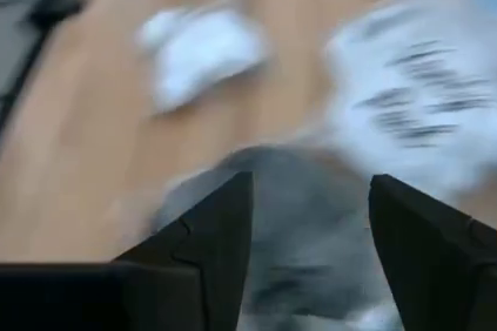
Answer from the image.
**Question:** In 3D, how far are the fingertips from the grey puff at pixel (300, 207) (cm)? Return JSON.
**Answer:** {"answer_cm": 8.8}

